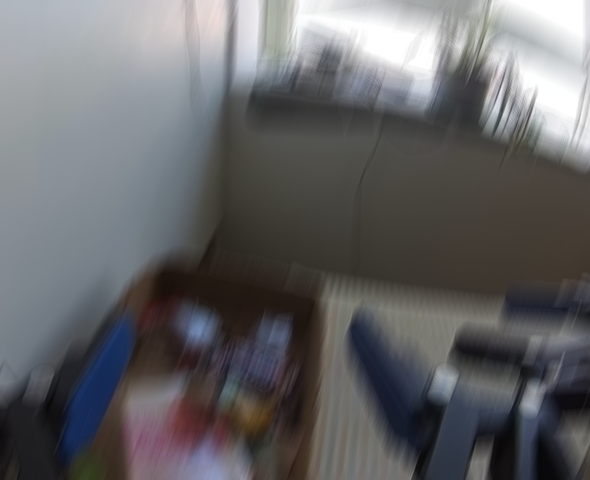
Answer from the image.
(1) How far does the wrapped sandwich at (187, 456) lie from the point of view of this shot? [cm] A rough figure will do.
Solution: About 18 cm
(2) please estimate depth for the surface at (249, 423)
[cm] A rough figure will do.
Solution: About 20 cm
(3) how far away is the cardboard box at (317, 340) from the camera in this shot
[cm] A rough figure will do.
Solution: About 27 cm
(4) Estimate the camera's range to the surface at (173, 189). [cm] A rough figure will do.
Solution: About 45 cm
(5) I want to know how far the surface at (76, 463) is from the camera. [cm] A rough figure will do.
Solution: About 17 cm
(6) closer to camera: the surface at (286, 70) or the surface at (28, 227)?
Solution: The surface at (28, 227)
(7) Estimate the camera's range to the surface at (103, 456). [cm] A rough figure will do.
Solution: About 19 cm
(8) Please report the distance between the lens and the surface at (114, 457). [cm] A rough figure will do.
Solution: About 19 cm
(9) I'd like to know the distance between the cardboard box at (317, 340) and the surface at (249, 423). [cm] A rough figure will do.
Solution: About 9 cm
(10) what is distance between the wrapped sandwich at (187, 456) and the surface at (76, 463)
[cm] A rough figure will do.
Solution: About 9 cm
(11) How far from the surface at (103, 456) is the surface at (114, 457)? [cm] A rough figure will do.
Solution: About 1 cm
